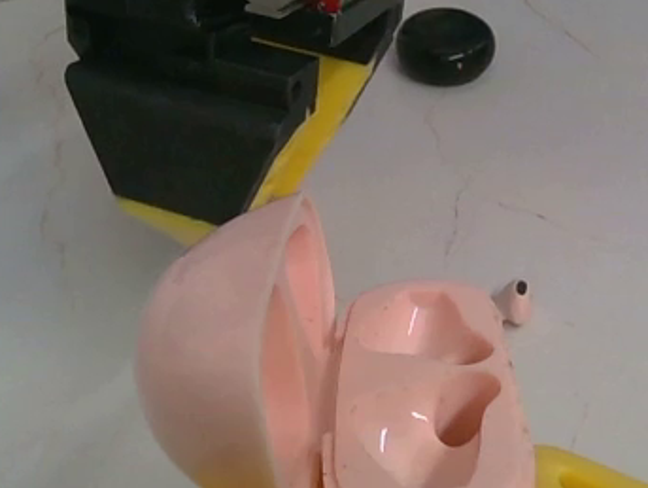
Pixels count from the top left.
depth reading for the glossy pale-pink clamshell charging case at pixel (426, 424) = 0.079 metres.
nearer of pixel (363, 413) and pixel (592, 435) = Pixel (363, 413).
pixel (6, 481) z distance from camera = 0.240 metres.
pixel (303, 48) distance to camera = 0.197 metres.
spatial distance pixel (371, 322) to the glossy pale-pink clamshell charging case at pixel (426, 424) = 0.016 metres.
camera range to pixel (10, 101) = 0.368 metres.
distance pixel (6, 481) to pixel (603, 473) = 0.210 metres.
